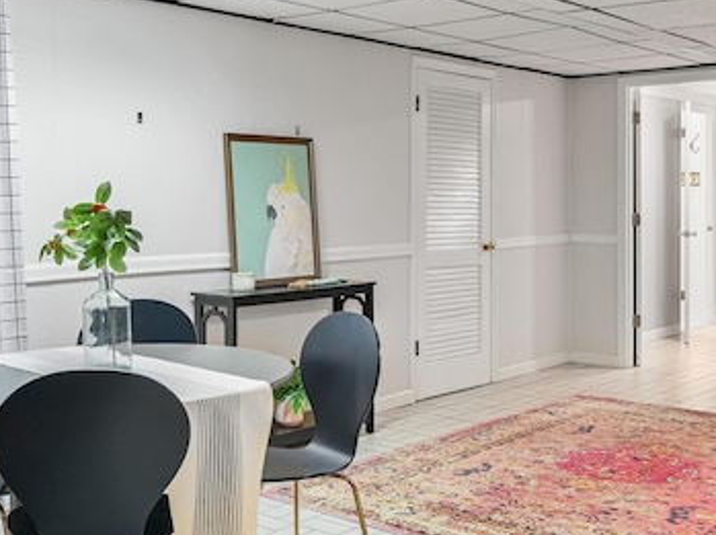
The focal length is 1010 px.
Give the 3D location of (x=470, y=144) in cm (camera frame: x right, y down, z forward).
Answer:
(80, -87, 704)

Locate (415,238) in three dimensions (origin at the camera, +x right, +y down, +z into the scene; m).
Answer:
(0.38, -0.19, 6.58)

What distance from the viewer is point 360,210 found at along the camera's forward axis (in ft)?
20.2

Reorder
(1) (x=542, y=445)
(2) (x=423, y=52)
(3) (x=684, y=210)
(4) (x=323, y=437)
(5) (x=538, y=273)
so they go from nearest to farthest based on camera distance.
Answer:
(4) (x=323, y=437) → (1) (x=542, y=445) → (2) (x=423, y=52) → (5) (x=538, y=273) → (3) (x=684, y=210)

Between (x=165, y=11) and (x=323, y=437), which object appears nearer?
(x=323, y=437)

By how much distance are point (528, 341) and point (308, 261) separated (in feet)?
8.77

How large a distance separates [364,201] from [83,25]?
217cm

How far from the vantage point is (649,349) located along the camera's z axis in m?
8.91

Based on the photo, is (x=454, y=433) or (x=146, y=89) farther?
(x=454, y=433)

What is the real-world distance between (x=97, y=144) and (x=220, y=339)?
121 centimetres

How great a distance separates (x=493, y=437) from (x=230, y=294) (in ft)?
5.63

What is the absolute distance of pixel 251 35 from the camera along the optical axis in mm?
5391

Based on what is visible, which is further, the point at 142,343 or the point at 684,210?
the point at 684,210

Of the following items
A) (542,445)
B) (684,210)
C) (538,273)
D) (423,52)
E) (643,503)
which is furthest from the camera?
(684,210)

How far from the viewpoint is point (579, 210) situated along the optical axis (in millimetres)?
8073

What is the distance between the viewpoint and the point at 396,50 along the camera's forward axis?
634 centimetres

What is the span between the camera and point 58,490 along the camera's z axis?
2.49 metres

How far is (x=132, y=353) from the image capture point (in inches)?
140

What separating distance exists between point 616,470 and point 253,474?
2.61 m

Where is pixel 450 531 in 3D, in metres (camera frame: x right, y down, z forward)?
(0.38, 1.07, 4.14)

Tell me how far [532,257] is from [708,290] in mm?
3591

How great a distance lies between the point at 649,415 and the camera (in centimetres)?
621

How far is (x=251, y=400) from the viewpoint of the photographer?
292 centimetres
